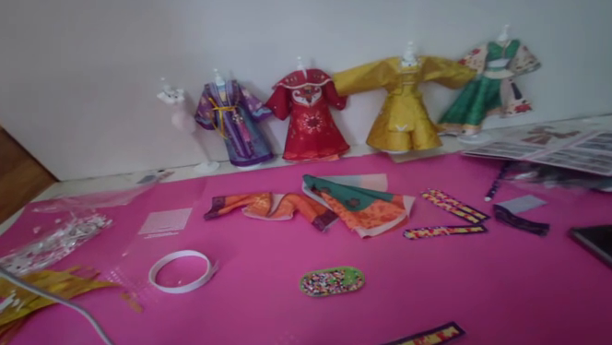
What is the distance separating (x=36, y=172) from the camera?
64.7 centimetres

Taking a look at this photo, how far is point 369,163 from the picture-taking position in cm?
61.1

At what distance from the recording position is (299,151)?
2.058 ft

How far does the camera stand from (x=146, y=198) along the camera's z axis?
565 millimetres

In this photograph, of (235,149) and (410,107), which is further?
(235,149)

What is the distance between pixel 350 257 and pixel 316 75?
414mm

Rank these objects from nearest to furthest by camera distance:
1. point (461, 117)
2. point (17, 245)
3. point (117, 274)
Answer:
1. point (117, 274)
2. point (17, 245)
3. point (461, 117)

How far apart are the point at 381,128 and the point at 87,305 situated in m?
0.600

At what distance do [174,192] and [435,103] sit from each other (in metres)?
0.600

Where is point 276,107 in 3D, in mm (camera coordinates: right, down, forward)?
(-58, -167, 567)

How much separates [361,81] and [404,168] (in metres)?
0.230

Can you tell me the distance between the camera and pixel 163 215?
50.9cm

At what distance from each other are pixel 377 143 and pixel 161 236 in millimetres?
464

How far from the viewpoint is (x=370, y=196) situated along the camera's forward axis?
18.96 inches

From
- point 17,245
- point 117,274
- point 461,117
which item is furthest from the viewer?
point 461,117

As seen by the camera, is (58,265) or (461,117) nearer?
(58,265)

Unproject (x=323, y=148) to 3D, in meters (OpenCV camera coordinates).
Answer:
(0.035, -0.066, 0.615)

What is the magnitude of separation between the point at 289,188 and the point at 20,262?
473mm

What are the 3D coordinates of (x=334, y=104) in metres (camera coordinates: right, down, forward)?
(0.056, -0.181, 0.597)

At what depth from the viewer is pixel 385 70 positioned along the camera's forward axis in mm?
531

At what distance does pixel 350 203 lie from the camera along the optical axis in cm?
47.6

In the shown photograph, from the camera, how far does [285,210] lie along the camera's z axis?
474mm
